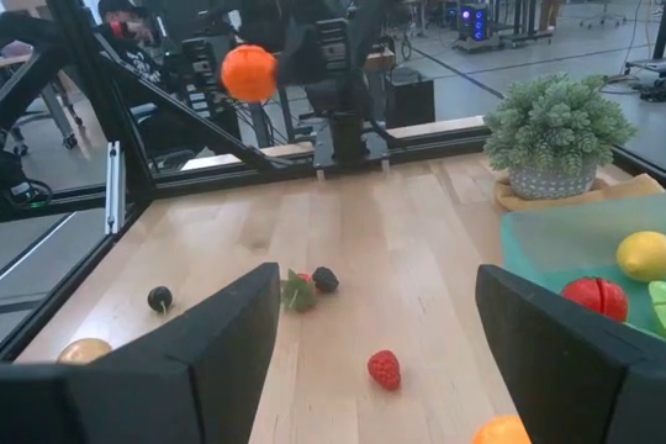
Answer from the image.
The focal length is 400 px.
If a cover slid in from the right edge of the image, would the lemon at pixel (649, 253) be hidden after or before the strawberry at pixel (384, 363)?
Before.
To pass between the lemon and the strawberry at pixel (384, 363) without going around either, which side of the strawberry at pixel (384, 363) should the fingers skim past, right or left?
Right.
